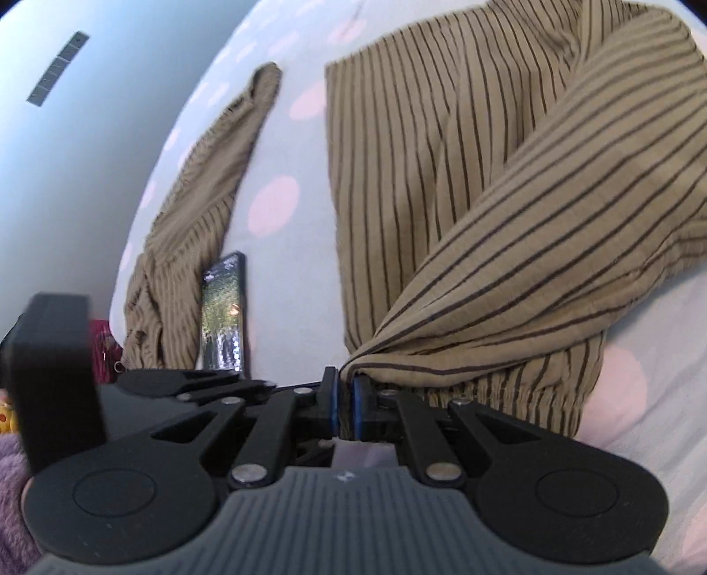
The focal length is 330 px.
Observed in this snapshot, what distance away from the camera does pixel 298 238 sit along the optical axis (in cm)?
34.0

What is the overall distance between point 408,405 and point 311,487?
0.152 feet

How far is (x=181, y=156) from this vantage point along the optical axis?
631 millimetres

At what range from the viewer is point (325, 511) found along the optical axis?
4.6cm

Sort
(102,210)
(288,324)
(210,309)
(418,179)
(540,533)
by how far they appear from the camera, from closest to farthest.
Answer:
(540,533) → (418,179) → (288,324) → (210,309) → (102,210)

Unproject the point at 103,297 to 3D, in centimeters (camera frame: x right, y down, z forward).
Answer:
(-115.1, -0.2, 125.0)

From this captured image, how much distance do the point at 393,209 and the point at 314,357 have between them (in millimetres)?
146

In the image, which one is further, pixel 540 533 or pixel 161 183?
pixel 161 183

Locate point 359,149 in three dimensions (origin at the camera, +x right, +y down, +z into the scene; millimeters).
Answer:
(11, -149, 312)

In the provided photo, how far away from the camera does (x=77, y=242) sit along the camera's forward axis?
1.096 metres

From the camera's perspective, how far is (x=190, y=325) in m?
0.414

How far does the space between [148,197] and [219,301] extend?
1.749 feet

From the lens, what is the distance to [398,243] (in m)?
0.260

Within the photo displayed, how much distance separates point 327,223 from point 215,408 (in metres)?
0.262

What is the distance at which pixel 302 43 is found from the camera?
47.9cm

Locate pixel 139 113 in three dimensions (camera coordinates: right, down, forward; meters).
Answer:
(-0.955, -0.845, 1.121)

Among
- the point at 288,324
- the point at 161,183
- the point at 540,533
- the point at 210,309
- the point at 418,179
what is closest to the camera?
the point at 540,533

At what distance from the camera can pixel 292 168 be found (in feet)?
1.232

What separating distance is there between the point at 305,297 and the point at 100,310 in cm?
147.2

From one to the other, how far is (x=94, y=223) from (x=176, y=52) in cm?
91.0

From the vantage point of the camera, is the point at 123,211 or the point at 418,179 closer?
the point at 418,179

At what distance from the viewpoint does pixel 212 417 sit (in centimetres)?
7.7

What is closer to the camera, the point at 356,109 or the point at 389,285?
the point at 389,285
